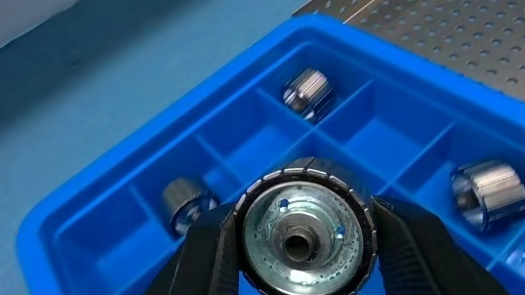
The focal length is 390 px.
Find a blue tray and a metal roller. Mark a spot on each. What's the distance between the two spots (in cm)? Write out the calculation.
Blue tray: pixel (408, 121), depth ≈ 23.1 cm
Metal roller: pixel (488, 189), depth ≈ 18.0 cm
Difference in the image plane ≈ 4.2 cm
Depth difference = 23.1 − 18.0 = 5.1 cm
Straight-line distance = √(difference in the image plane² + depth difference²) = √(4.2² + 5.1²) = 6.6 cm
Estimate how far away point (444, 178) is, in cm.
22.0
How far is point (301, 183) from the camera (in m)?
0.100
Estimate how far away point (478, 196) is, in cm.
18.2
